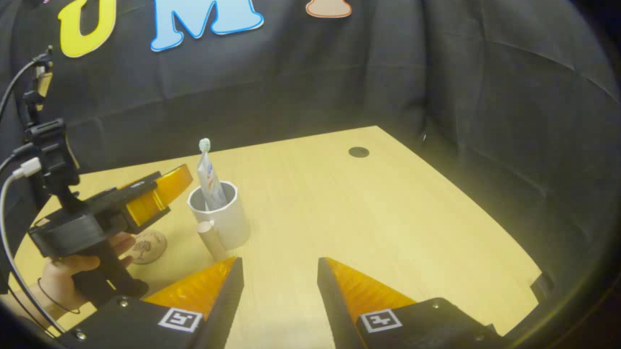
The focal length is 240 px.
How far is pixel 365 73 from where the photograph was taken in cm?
65.9

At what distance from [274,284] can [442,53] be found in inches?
30.27

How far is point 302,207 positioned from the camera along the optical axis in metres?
0.409

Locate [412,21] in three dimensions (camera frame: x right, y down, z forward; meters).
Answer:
(0.350, -0.536, 0.530)

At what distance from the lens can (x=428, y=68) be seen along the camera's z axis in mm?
616

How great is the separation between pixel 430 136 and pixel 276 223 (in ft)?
2.110

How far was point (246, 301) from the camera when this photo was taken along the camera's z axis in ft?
0.827

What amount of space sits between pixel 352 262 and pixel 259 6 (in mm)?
718

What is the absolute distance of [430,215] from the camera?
0.364 metres

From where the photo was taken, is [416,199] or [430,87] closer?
[416,199]

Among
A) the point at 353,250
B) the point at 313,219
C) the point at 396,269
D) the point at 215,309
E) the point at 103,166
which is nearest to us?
the point at 215,309

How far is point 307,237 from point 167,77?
0.614 meters

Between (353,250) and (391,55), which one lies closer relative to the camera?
(353,250)

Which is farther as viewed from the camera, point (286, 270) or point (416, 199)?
point (416, 199)

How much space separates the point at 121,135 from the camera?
0.568 meters

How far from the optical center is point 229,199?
34.2cm

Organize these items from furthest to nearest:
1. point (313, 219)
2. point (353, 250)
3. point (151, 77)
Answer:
point (151, 77)
point (313, 219)
point (353, 250)

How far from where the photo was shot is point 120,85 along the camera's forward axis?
481 millimetres

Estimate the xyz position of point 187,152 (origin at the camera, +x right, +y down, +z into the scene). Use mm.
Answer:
(-394, -75, 664)

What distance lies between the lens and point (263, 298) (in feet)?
0.845

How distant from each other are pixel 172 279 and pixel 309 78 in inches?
25.84

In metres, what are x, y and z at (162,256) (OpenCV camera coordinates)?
(-0.239, 0.161, 0.303)

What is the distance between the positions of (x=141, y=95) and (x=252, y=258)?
24.70 inches
